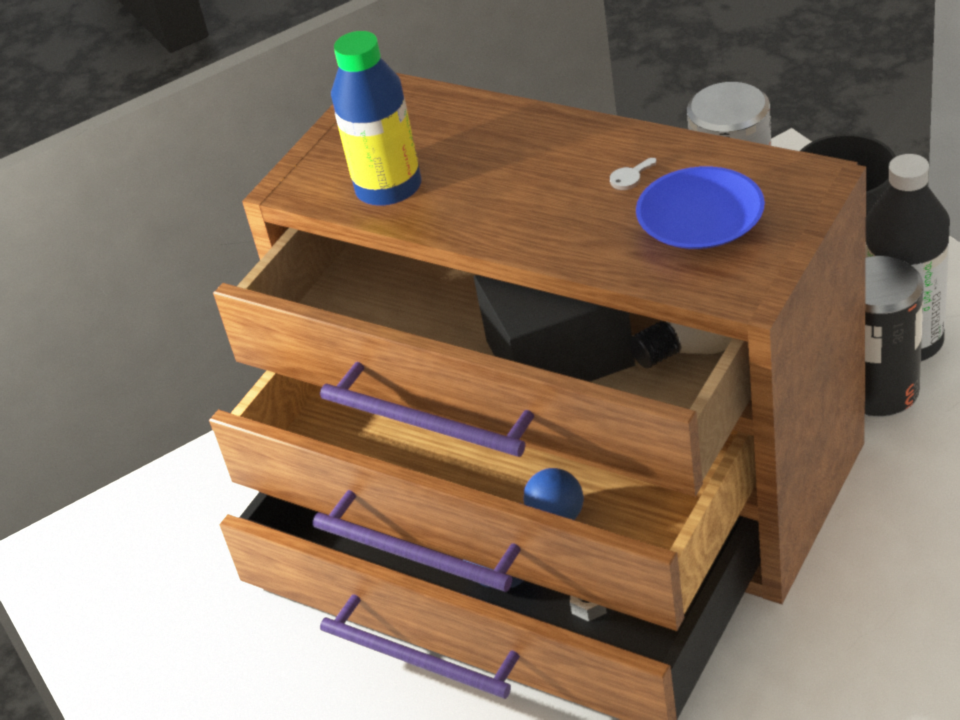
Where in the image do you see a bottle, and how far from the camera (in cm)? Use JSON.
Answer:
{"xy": [373, 122], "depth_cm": 120.2}

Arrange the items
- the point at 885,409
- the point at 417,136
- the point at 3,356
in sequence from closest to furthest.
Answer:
the point at 417,136
the point at 885,409
the point at 3,356

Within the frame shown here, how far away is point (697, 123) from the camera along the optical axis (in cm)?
155.3

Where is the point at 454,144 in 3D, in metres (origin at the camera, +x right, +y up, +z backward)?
(-0.019, 0.160, -1.293)

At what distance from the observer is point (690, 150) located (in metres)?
1.245

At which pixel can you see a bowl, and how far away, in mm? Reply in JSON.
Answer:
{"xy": [700, 207], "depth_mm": 1190}

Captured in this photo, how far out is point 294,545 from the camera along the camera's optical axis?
1.285 metres

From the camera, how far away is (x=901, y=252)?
1.367 metres

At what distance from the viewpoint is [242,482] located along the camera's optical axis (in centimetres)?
130.7

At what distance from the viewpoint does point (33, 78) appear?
10.806ft

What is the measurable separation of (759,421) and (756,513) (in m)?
0.097

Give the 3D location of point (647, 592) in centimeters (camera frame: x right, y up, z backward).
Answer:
(11.0, -15.3, -114.0)

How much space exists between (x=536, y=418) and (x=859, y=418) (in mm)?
333

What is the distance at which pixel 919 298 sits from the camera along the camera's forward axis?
4.377ft

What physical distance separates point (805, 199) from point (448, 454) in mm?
326

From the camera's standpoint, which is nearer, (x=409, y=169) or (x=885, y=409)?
(x=409, y=169)

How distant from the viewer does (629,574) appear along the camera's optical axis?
1.137 metres

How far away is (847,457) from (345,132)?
18.42 inches

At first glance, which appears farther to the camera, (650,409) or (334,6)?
(334,6)
